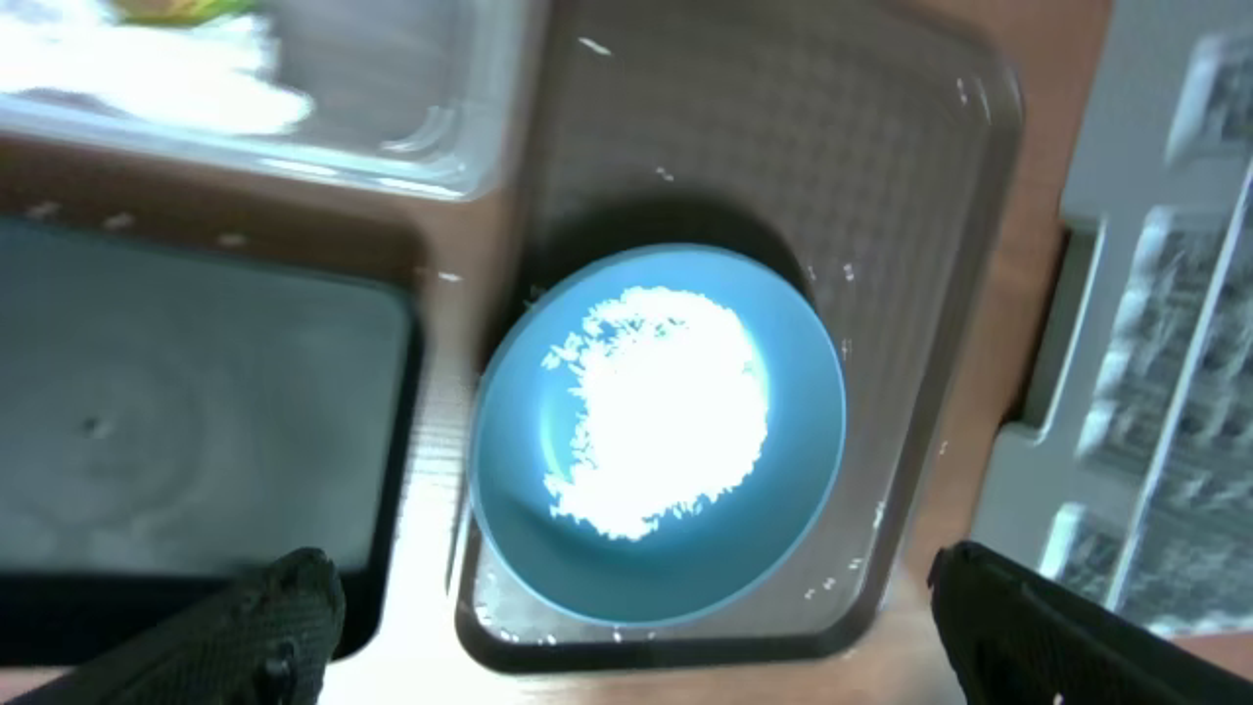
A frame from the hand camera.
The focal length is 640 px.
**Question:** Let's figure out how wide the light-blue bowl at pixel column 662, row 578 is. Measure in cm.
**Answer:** Approximately 20.8 centimetres.

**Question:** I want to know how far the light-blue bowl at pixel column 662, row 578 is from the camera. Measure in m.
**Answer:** Approximately 0.374 metres.

